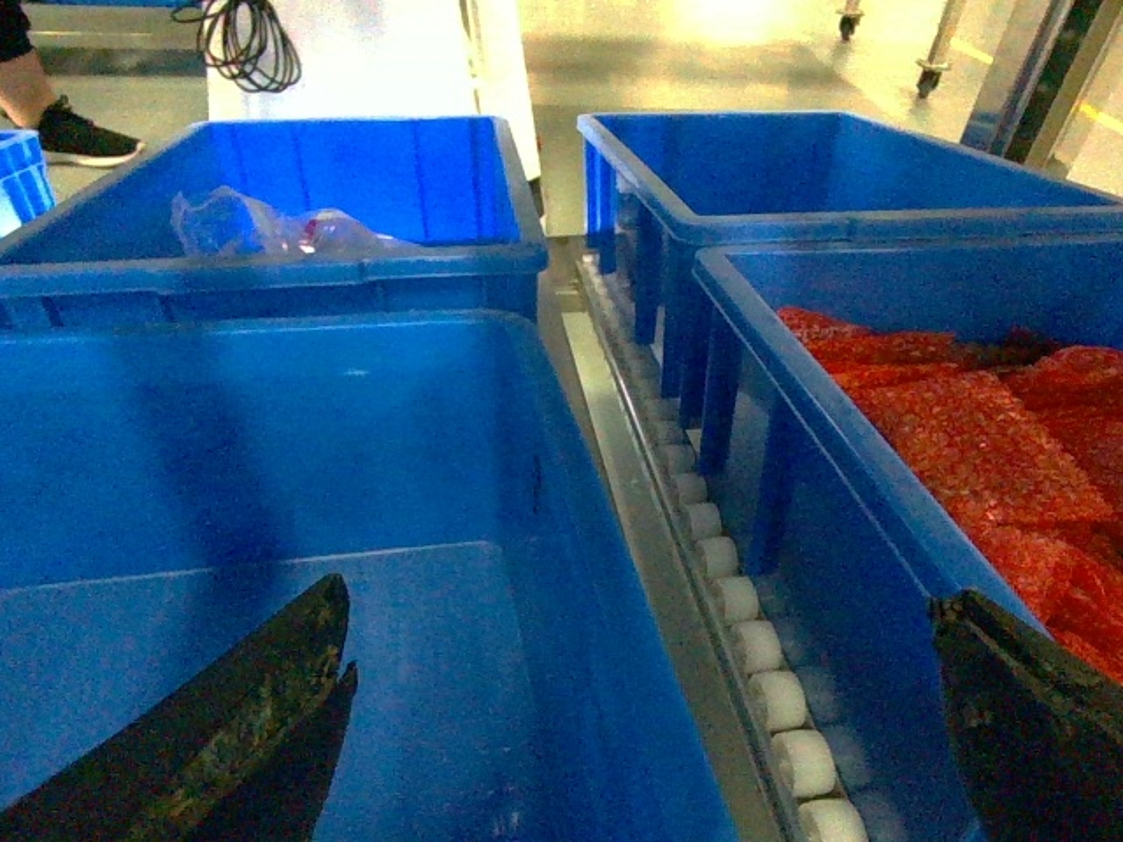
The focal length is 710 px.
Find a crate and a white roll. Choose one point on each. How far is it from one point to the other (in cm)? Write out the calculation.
Crate: pixel (439, 185), depth ≈ 86.9 cm
White roll: pixel (804, 762), depth ≈ 35.0 cm
Offset across the image ≈ 55.0 cm
Depth offset = 86.9 - 35.0 = 51.9 cm
Distance = √(offset across the image² + depth offset²) = √(55.0² + 51.9²) = 75.6 cm
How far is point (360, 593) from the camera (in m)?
0.414
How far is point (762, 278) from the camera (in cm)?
46.6
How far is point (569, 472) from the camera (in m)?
0.266
